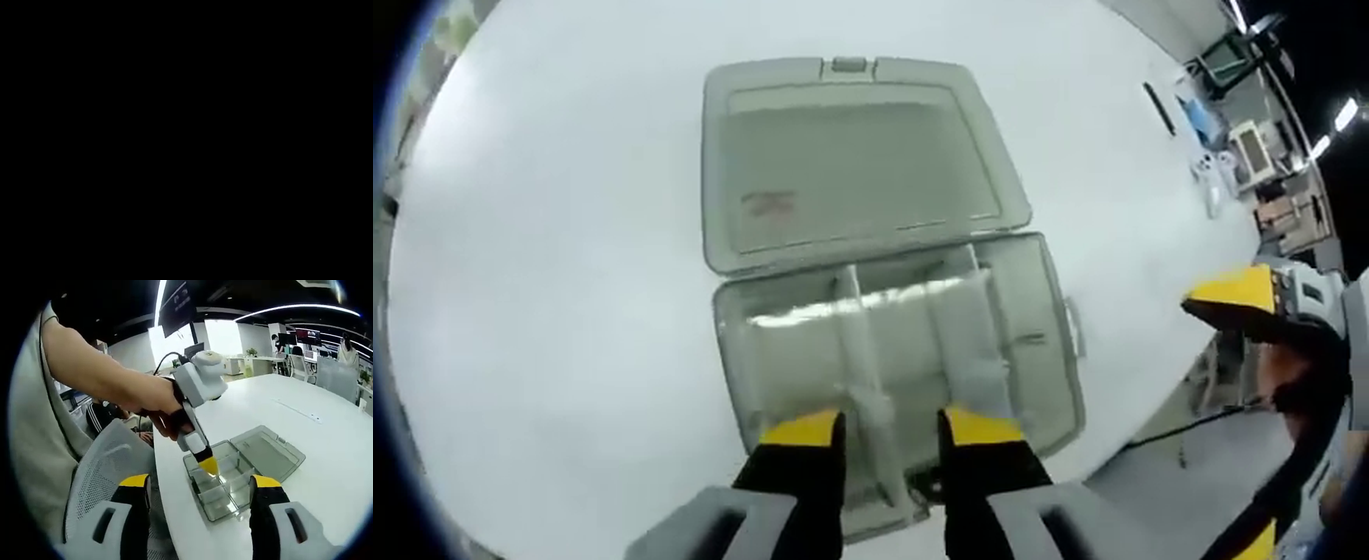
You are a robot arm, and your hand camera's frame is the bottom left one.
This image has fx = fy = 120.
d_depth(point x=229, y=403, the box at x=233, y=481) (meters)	0.4
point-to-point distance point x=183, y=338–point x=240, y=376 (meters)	2.4
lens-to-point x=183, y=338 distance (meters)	3.4
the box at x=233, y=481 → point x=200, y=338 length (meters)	4.9
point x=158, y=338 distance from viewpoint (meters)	3.3
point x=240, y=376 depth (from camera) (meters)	4.0
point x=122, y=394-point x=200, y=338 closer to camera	point x=122, y=394
